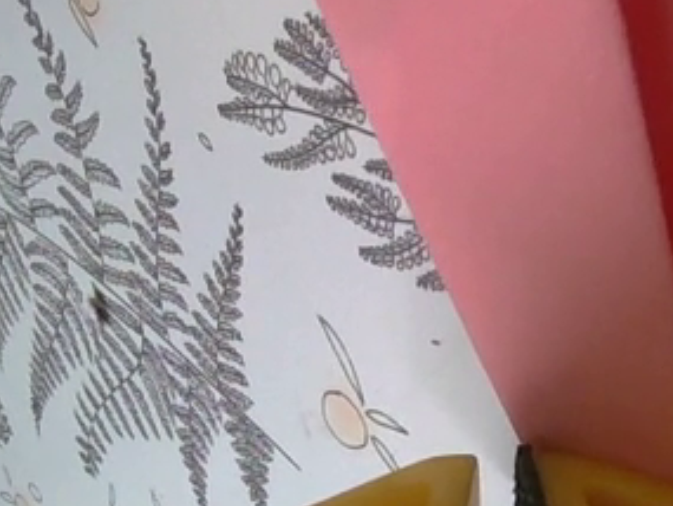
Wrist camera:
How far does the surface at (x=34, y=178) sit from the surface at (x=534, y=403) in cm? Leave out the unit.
11.7

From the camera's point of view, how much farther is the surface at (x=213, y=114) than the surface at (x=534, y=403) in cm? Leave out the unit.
3.5

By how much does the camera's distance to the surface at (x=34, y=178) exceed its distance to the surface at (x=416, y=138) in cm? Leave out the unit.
8.9

